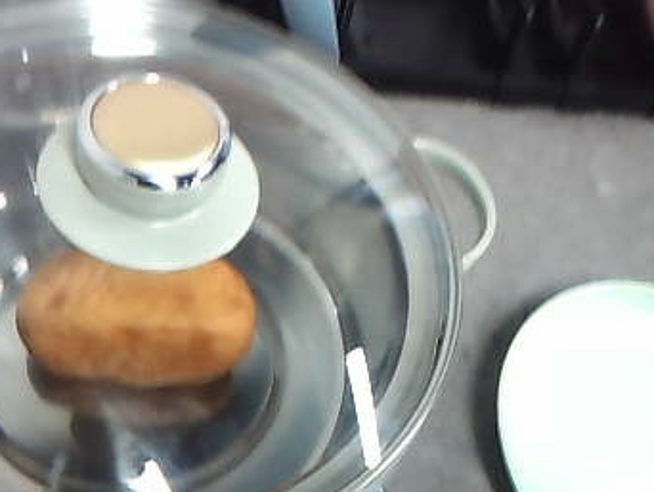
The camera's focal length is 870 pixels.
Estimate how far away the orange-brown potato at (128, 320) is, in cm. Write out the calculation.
True span ≈ 9.4 cm
Edge pixels: (15, 313), (256, 328)
Span in pixels = sqrt((256 - 15)^2 + (328 - 313)^2) = 241 px
Depth = focal length * true span / span in pixels = 870 * 9.4 / 241 = 33.9 cm
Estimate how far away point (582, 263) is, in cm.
55.8
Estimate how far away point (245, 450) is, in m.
0.396
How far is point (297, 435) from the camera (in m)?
0.401
